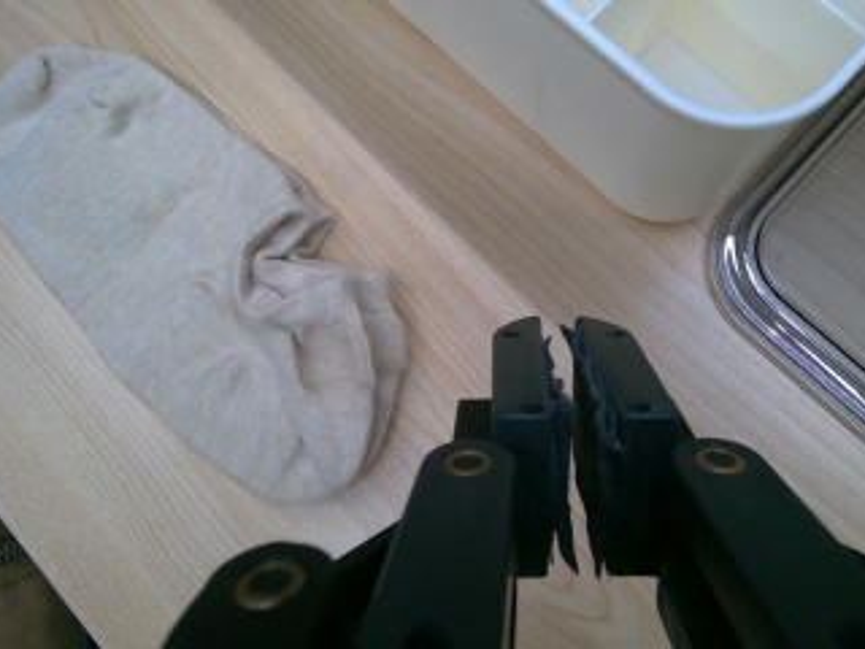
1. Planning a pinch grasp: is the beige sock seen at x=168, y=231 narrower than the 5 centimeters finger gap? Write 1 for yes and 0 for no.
0
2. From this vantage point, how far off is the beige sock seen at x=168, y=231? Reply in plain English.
Maybe 20.3 centimeters.
